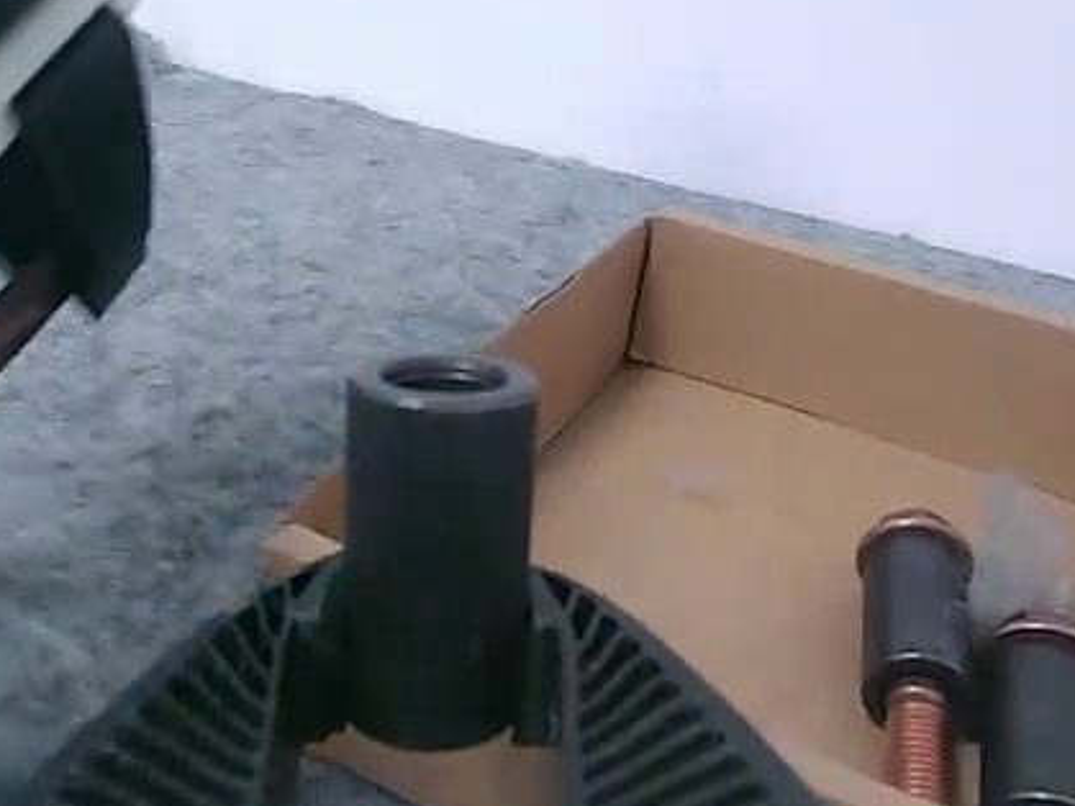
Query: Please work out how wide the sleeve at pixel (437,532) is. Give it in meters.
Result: 0.018 meters
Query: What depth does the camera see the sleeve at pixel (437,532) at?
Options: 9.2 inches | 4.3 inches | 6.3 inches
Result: 4.3 inches
